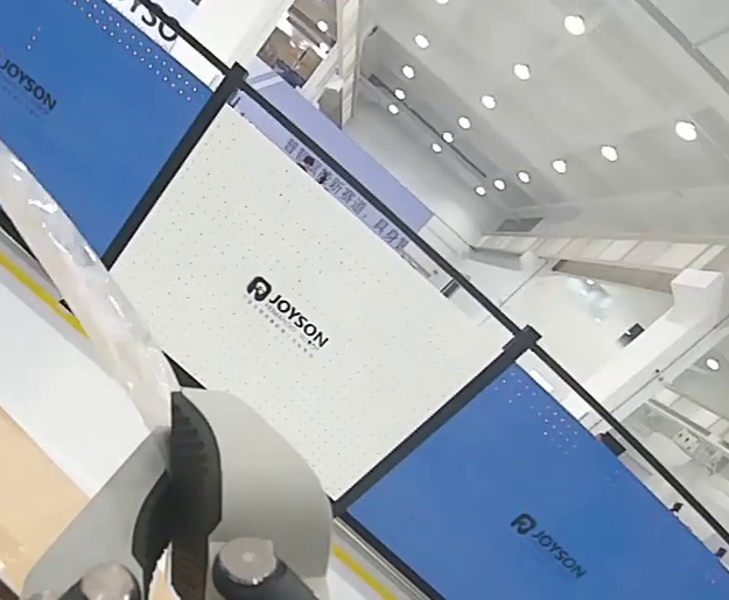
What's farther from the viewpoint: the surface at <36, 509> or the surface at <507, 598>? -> surface at <507, 598>
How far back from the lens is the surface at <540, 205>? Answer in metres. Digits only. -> 8.70
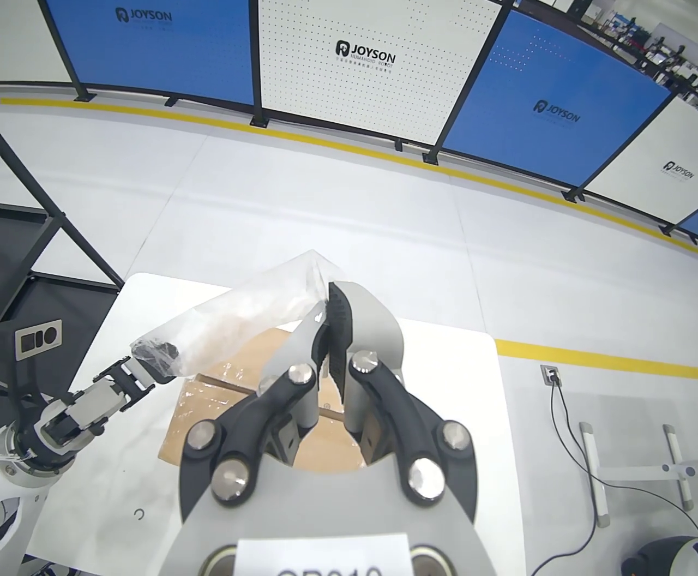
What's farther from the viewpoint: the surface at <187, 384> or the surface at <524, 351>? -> surface at <524, 351>
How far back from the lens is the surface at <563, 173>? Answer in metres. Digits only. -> 2.21
